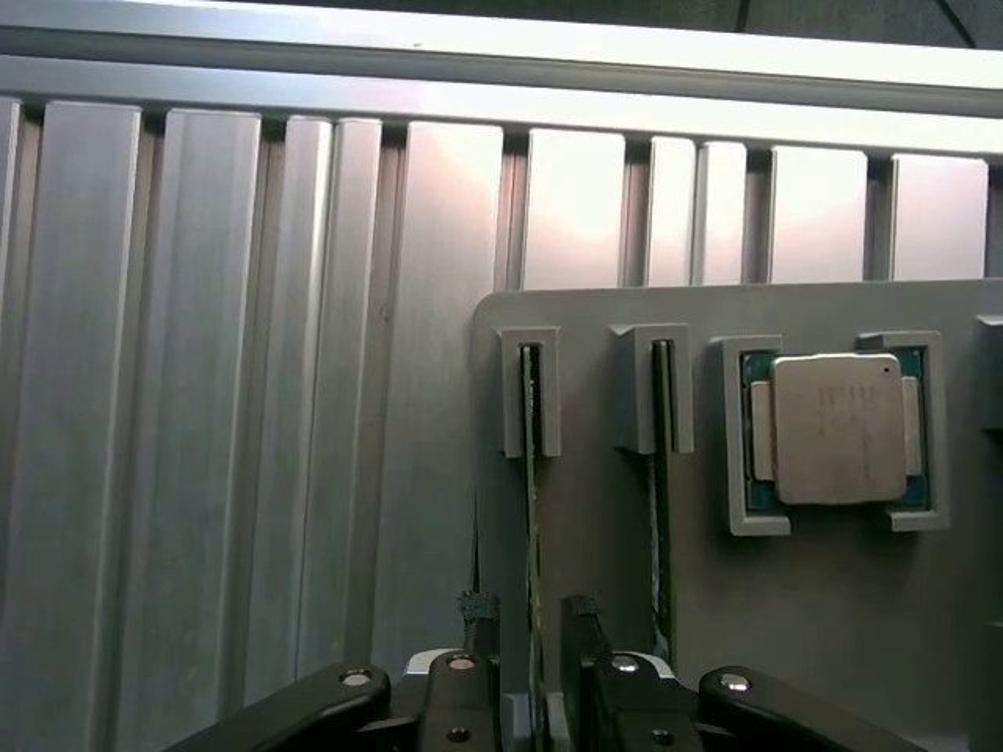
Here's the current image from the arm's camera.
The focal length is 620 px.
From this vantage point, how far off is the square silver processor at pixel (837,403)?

Depth: 176 millimeters.

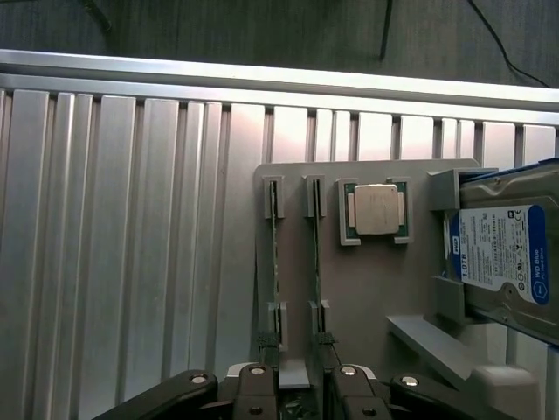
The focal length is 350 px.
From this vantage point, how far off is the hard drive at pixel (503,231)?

Depth: 229 millimeters.

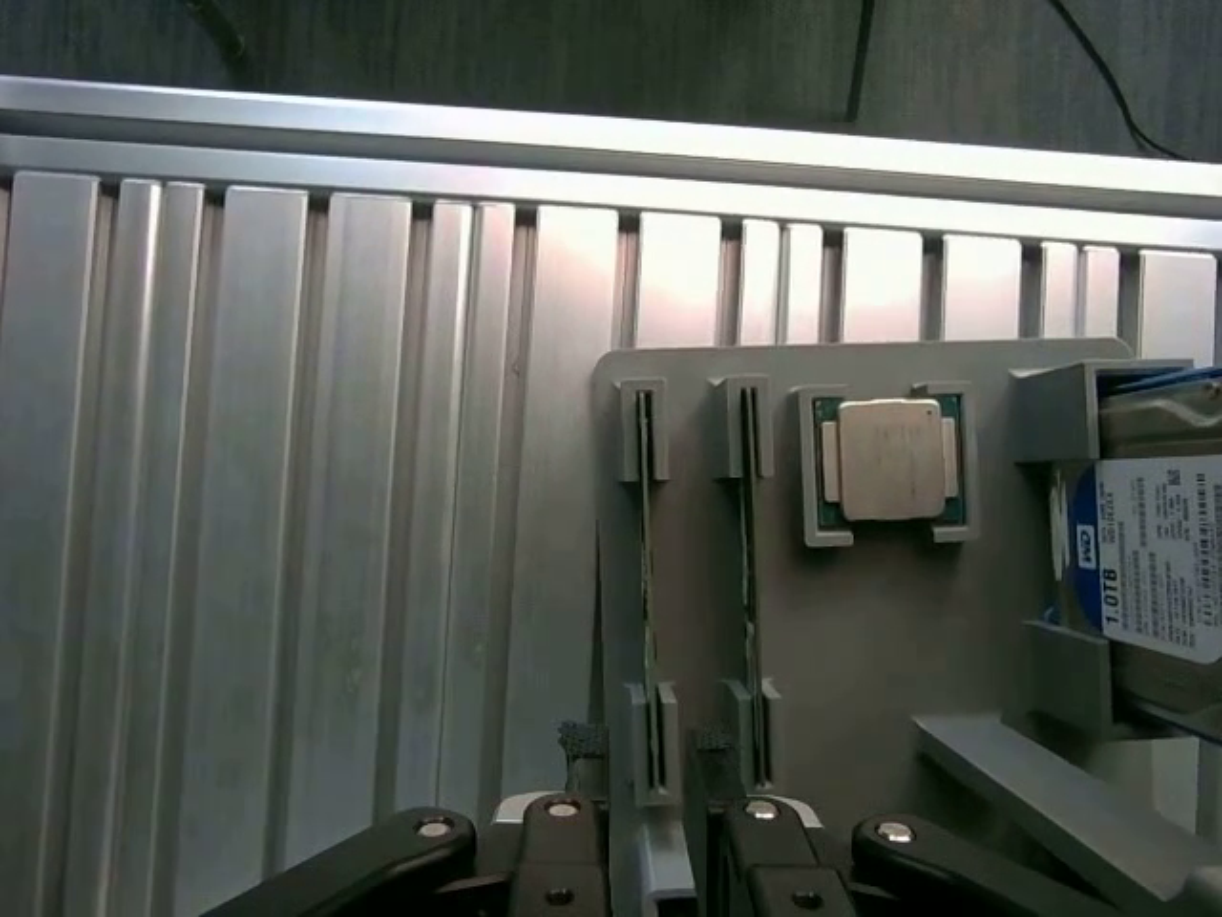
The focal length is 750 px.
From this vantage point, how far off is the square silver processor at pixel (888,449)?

Depth: 268 millimeters.

